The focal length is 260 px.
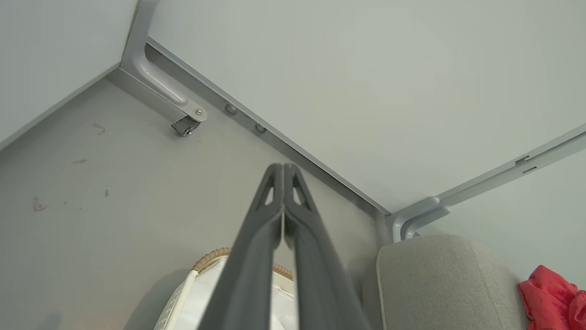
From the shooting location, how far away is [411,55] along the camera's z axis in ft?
1.85

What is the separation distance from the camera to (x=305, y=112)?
2.273 feet

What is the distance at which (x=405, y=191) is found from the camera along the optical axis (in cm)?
85.4

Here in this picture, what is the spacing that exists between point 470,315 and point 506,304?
0.242 ft

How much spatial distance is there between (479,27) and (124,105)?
763 mm

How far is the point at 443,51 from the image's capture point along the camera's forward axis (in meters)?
0.55

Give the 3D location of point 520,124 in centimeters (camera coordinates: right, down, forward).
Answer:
(56.1, -10.0, 64.8)

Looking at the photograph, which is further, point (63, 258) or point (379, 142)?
point (379, 142)

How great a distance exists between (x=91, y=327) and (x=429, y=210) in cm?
94.4

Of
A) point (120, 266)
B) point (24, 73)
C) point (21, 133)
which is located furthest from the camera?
point (120, 266)

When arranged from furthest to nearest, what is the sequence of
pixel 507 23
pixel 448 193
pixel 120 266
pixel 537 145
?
pixel 448 193, pixel 537 145, pixel 507 23, pixel 120 266

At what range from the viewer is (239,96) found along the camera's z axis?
26.85 inches

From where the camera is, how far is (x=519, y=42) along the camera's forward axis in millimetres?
520

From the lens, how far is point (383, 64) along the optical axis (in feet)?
1.91

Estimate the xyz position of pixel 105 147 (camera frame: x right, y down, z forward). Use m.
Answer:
(-0.371, -0.035, 0.482)

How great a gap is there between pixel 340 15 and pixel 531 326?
26.49 inches

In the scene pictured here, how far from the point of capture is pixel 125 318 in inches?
14.94

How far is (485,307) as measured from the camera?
1.571 feet

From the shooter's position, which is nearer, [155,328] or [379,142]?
[155,328]

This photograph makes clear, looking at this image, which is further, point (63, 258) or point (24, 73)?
point (63, 258)

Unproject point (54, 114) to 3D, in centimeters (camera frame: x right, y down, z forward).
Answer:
(-45.3, -9.5, 44.6)

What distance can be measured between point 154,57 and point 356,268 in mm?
834

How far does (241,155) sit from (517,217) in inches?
36.31
